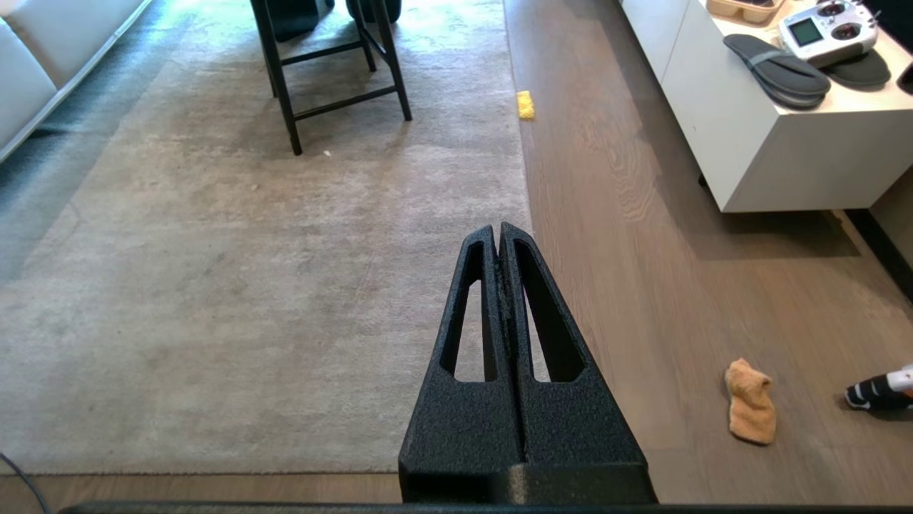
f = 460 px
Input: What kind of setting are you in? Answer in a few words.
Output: A room with a wood-look floor
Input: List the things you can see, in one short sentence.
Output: I can see a rug, the black legs of a chair or stool, a white cabinet with a pair of grey slippers and a white controller on it, a small yellow item, an orange cloth and part of a black and white object.
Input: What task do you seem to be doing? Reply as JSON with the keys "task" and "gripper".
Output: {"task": "unclear, perhaps about to pick something up from the floor", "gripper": "closed and empty"}
Input: How big is the cloth at (750, 402) along its longest side (cm)?
Output: 16.9 centimeters.
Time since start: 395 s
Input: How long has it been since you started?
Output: It has been 395 seconds since I started.
